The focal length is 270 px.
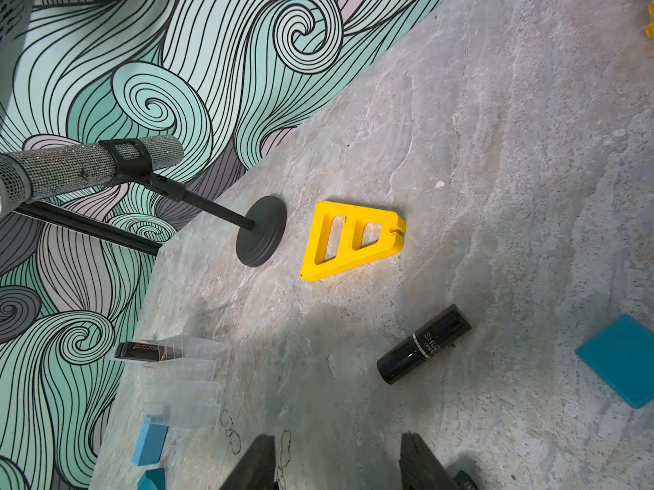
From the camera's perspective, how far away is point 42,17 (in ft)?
1.202

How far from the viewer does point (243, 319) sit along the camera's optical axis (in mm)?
381

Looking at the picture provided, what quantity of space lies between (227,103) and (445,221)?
1.374 ft

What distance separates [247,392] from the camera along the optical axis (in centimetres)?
34.0

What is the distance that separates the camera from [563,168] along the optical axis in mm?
179

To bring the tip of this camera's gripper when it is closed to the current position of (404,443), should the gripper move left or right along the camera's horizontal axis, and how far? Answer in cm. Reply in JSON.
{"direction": "right", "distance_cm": 2.3}

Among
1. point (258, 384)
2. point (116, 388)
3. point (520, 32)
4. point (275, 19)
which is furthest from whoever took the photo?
point (116, 388)

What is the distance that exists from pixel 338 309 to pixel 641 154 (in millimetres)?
237

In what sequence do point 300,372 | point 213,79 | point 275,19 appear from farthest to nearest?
1. point 213,79
2. point 275,19
3. point 300,372

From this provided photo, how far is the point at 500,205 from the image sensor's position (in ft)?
0.655

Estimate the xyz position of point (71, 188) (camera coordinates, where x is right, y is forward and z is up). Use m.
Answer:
(-0.222, 0.243, 0.046)

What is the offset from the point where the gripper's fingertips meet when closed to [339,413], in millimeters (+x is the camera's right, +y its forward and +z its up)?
(9, 155, -93)

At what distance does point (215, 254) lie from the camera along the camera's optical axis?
0.492 m

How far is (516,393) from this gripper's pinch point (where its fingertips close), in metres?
0.143

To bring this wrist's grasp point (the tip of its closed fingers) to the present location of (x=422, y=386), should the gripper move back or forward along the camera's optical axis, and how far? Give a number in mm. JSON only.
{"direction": "forward", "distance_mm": 113}

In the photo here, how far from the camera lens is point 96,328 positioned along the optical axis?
0.680 m

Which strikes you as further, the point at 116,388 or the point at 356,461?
the point at 116,388

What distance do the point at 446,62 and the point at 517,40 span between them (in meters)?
0.058

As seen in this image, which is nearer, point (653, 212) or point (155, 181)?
point (653, 212)

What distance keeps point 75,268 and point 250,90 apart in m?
0.598

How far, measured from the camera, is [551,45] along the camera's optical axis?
20.1 centimetres

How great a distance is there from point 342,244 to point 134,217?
668mm

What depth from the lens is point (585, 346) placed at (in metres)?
0.148

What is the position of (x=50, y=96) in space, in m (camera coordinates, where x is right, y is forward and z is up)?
(-0.429, 0.435, 0.215)

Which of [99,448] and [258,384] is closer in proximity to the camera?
[258,384]

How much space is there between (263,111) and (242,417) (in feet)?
1.405

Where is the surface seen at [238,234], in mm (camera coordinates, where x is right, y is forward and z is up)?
(-139, 441, 15)
